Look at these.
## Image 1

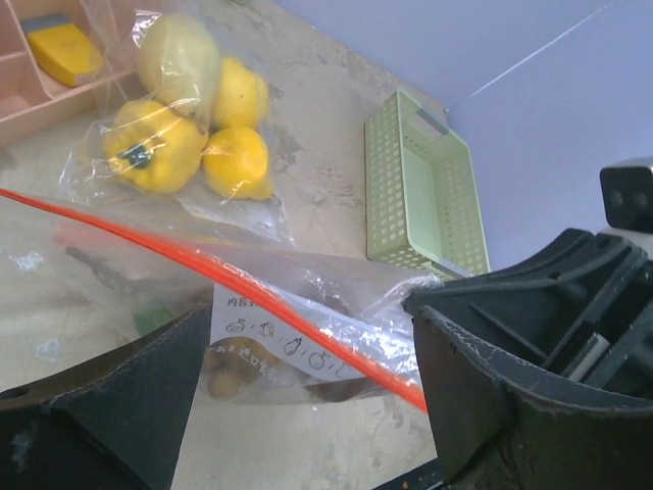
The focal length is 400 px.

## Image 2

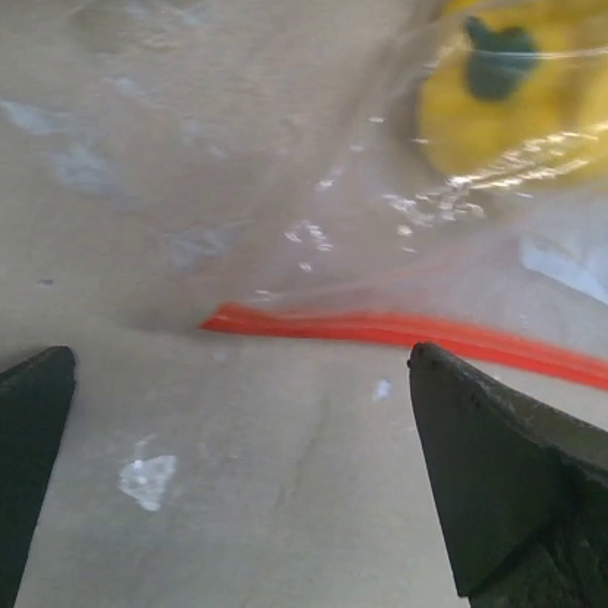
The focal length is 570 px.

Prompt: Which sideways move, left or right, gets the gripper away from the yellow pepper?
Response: left

